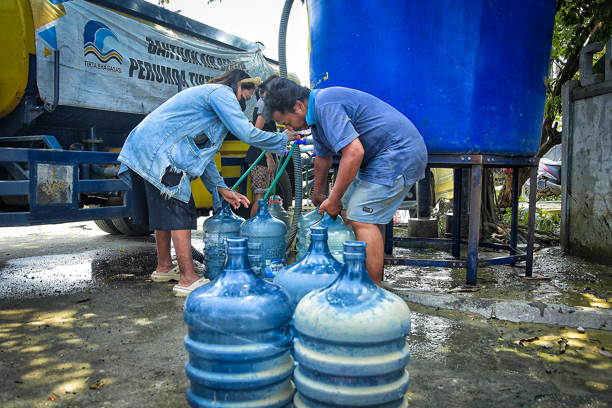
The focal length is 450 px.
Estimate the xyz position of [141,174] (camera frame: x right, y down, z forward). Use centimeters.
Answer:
(-120, -21, 324)

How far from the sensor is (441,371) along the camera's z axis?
212 centimetres

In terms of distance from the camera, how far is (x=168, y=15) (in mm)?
5438

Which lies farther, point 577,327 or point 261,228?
point 261,228

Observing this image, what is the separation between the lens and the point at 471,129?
335 centimetres

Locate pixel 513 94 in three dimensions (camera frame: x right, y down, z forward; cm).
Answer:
(160, -84, 344)

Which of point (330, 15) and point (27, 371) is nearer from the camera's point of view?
point (27, 371)

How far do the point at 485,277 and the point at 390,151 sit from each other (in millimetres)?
1940

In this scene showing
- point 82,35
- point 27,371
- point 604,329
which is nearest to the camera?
point 27,371

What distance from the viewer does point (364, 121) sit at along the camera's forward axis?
2.69m

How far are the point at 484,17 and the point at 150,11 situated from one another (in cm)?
378

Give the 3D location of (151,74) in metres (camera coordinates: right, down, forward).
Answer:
(-1.75, -1.46, 5.04)

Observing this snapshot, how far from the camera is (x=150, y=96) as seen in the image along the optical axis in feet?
16.6

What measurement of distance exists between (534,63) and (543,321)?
2.03 metres

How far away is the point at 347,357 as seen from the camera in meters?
1.34

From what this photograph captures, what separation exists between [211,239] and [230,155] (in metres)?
1.89

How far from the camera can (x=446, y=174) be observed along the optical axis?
9.98 meters

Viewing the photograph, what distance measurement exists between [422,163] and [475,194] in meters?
0.97

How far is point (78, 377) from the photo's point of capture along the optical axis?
2.06 meters

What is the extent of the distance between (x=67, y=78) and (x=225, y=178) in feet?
6.38

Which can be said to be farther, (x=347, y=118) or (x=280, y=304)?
(x=347, y=118)

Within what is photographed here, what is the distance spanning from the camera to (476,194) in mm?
3510

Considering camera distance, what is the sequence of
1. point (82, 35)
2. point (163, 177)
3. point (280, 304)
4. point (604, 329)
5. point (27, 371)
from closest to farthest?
point (280, 304) → point (27, 371) → point (604, 329) → point (163, 177) → point (82, 35)
